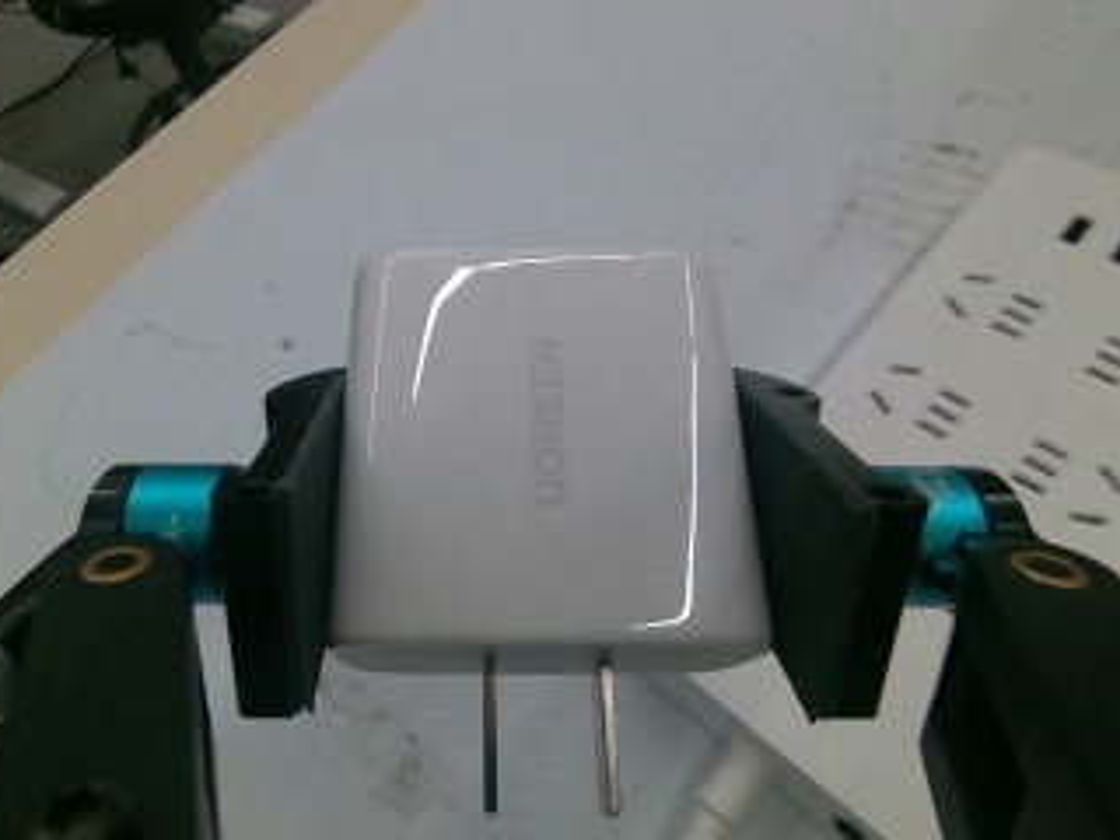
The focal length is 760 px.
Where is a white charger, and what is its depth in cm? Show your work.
Position in the image: (551, 547)
Edge pixels: (341, 532), (754, 532)
Span in the image = 754 - 341 = 413 px
True span ~ 4.9 cm
Depth = focal length * true span / span in the image = 760 * 4.9 / 413 = 9.0 cm
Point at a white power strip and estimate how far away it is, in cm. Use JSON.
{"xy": [1020, 369], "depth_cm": 20.8}
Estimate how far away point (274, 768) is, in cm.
21.1
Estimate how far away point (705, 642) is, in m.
0.084
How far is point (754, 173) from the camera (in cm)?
30.0
